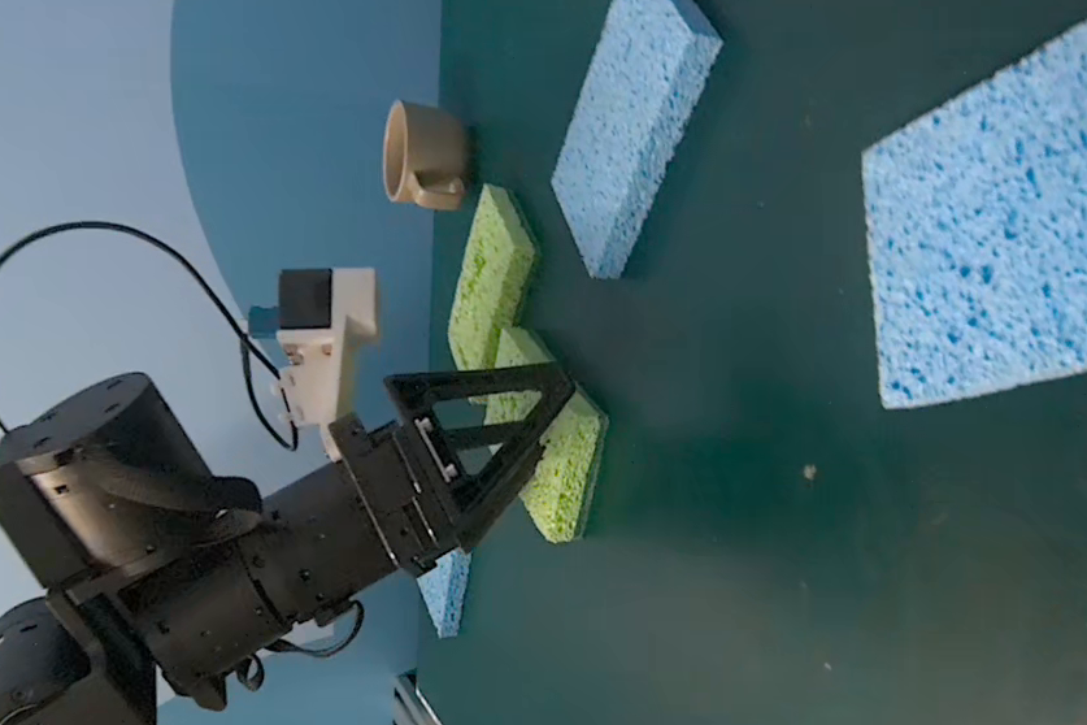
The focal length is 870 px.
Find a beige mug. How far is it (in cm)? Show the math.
Location: (429, 134)
Endpoints: (421, 205), (431, 107)
Span in the image = √((431 - 421)² + (205 - 107)²) = 99 px
Real span ≈ 6.6 cm
Distance = focal length × real span / span in the image = 870 × 6.6 / 99 = 58.0 cm
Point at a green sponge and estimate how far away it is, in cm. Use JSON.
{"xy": [498, 264], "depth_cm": 54.6}
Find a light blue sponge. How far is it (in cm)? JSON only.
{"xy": [455, 600], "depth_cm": 65.1}
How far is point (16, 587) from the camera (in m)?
0.683
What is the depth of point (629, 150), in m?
0.400
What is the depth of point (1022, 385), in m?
0.237
